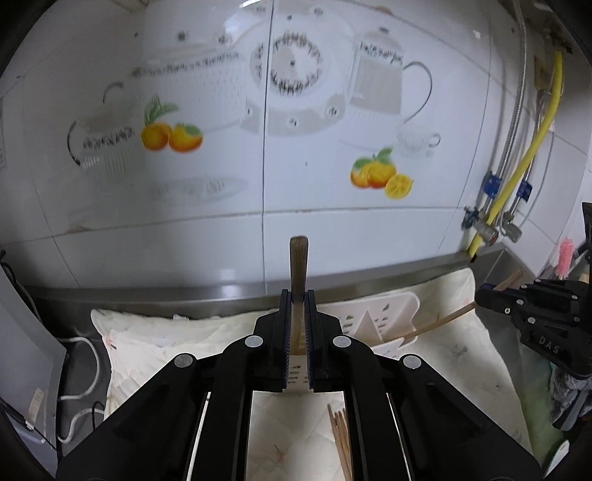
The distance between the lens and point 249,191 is 9.4 inches.
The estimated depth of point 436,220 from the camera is 13.3 inches.
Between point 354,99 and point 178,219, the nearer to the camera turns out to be point 354,99.
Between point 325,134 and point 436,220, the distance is 9.8 inches.
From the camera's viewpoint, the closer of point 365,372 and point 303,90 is point 365,372.
